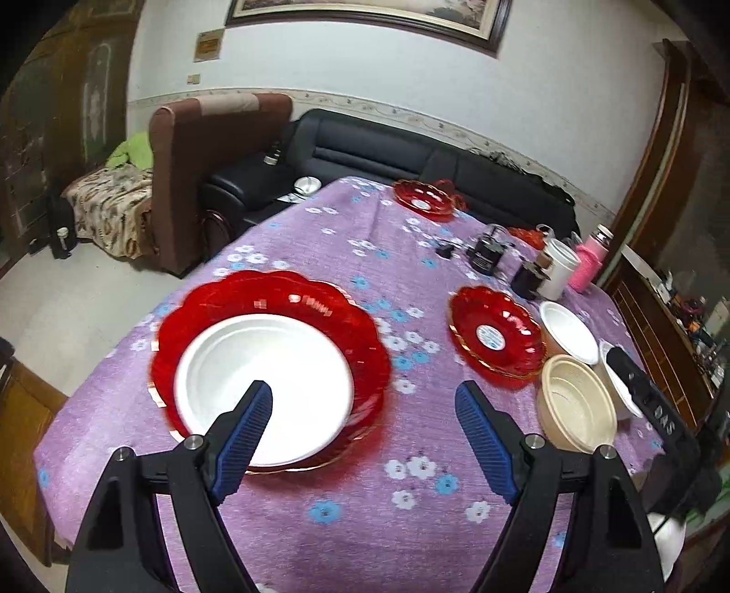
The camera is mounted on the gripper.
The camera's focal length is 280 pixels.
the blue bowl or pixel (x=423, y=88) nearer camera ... Not in the image.
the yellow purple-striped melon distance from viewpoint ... Not visible.
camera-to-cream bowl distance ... 0.294 m.
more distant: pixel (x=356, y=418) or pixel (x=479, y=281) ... Pixel (x=479, y=281).
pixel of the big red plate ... (x=338, y=315)
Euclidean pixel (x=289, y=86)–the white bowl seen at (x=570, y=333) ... 2.012 m.
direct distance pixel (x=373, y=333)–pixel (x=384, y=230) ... 0.309 m.
